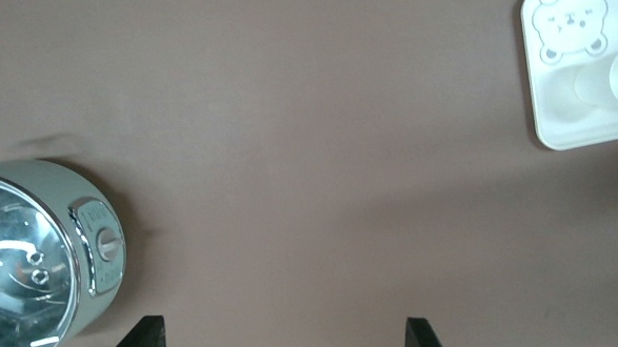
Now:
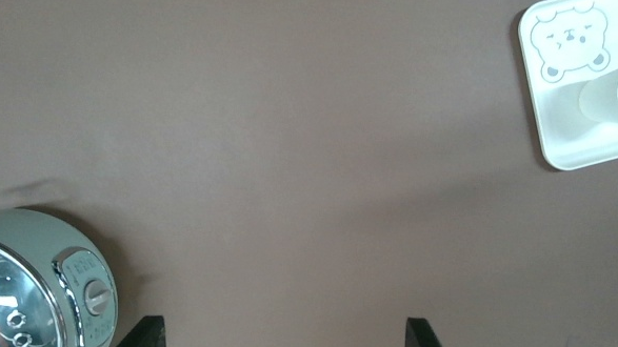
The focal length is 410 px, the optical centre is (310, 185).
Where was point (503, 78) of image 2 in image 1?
[503, 58]
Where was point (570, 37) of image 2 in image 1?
[570, 21]
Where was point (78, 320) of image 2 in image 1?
[91, 265]
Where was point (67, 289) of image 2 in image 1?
[82, 235]
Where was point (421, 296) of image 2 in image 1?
[412, 262]
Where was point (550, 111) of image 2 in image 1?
[546, 93]
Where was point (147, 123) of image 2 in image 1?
[160, 84]
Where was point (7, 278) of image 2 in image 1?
[25, 223]
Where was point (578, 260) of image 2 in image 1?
[563, 236]
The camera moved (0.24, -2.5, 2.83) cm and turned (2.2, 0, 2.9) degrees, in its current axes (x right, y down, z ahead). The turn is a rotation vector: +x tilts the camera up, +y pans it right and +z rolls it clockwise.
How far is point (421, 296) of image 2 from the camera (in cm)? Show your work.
Same point in image 1: (412, 262)
Lens distortion: small
Without the rotation = (412, 262) rotated by (-2.2, 0, -2.9) degrees = (417, 273)
Disparity in y = 273 - 296 = -23 px
Pixels from centre = 273 - 185 = 88 px
Depth = (focal length · move down - pixels from centre · move ahead) / disparity = (410 · (-2.5) - 88 · 2.83) / (-23) = (-1025 - 249.04) / (-23) = -1274.04 / (-23) = 55.4 cm
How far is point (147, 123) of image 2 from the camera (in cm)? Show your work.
Same point in image 1: (160, 84)
Lens distortion: small
Without the rotation = (160, 84) rotated by (-2.2, 0, -2.9) degrees = (157, 108)
Disparity in y = 108 - 123 = -15 px
Pixels from centre = 108 - 185 = -77 px
Depth = (focal length · move down - pixels from centre · move ahead) / disparity = (410 · (-2.5) - (-77) · 2.83) / (-15) = (-1025 - (-217.91)) / (-15) = -807.09 / (-15) = 53.8 cm
